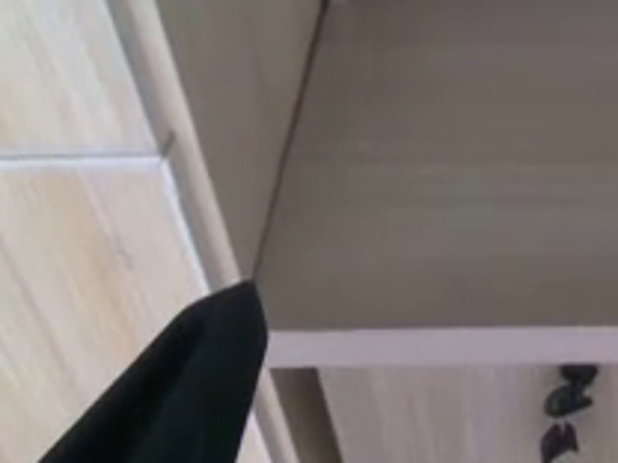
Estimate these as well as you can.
Question: At what distance from the camera does point 60,182 appear?
Answer: 0.452 m

Question: I'd like to know how much farther point 387,387 is than point 126,1 from where the camera is.
Answer: 0.123 m

Question: Distance of point 482,268 from the lens?
Answer: 0.508 m

